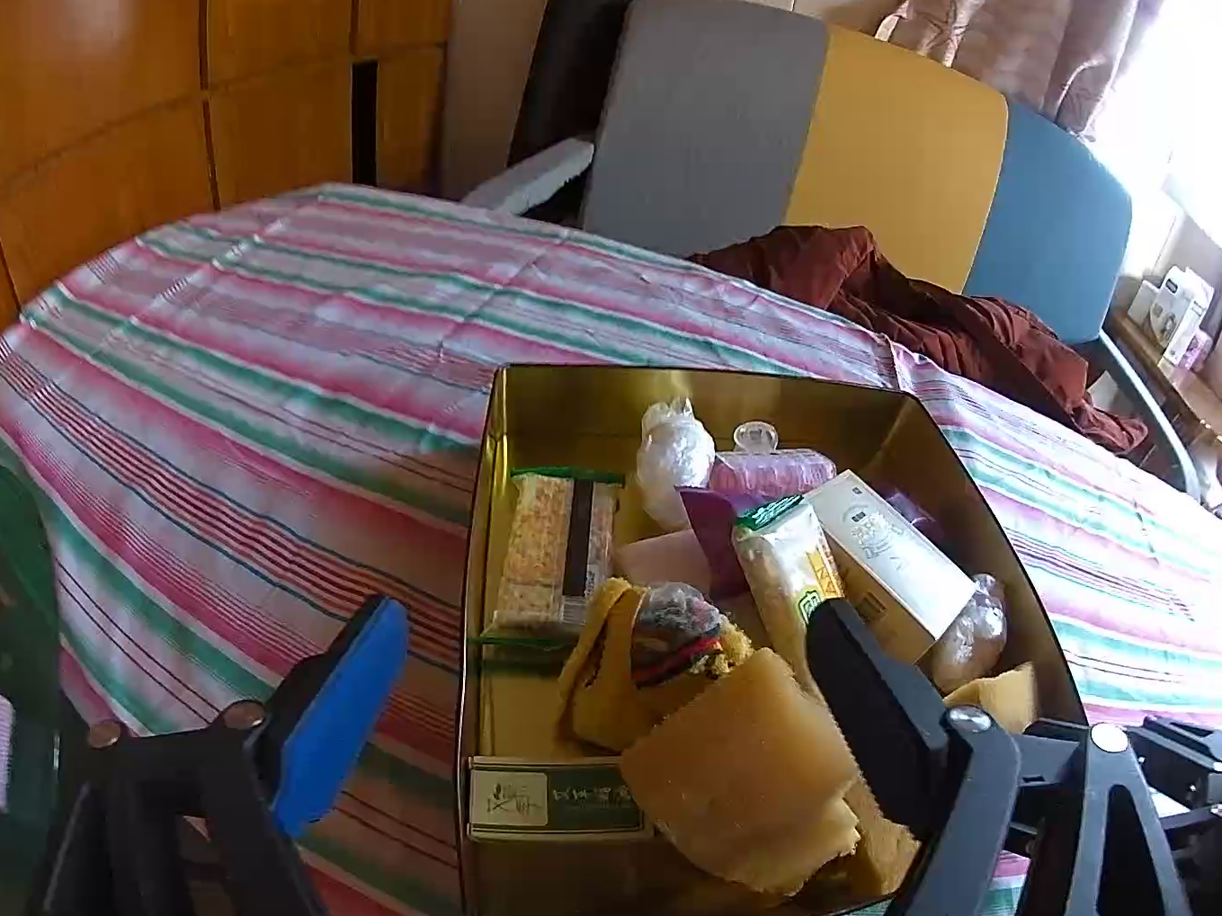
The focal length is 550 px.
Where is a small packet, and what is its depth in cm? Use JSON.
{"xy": [560, 540], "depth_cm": 25.5}
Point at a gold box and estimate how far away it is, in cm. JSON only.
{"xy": [530, 897], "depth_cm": 15.3}
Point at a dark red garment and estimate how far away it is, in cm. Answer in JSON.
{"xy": [990, 342], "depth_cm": 54.9}
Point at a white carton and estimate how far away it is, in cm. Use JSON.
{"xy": [900, 581], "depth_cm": 21.7}
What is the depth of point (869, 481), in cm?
34.9
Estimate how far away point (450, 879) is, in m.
0.15
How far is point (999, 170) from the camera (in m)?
0.74
